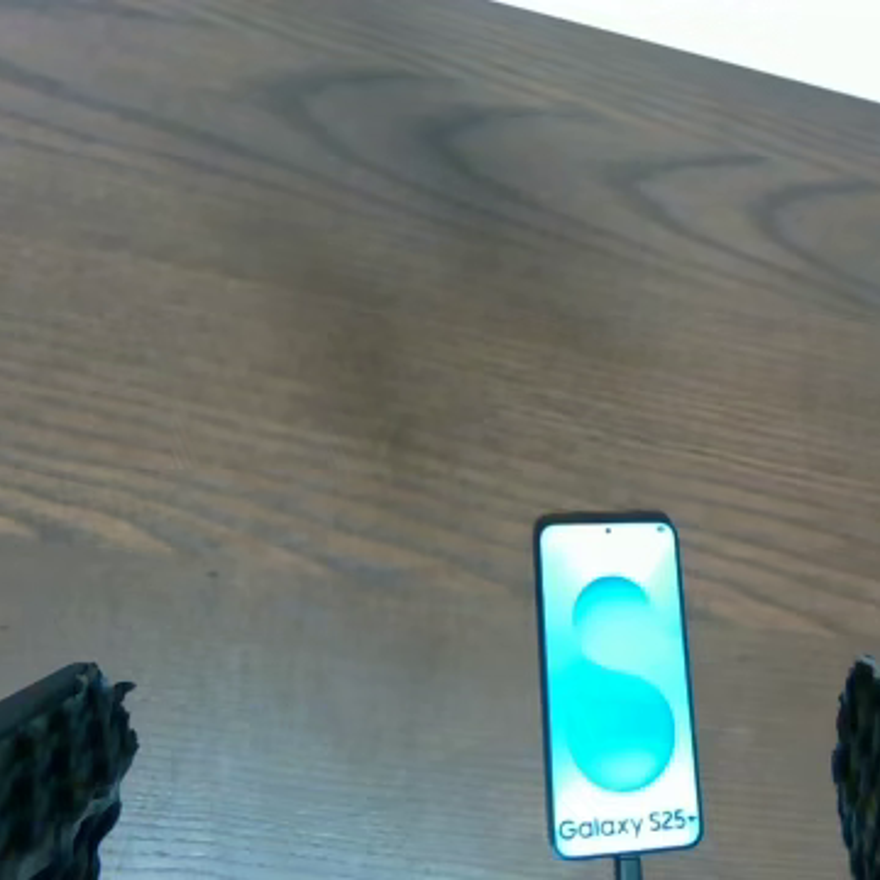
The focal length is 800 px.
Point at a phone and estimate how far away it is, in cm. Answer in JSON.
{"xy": [622, 771], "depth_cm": 37.9}
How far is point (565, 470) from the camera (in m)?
0.416
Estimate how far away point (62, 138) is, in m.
0.402
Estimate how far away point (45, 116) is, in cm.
40.2
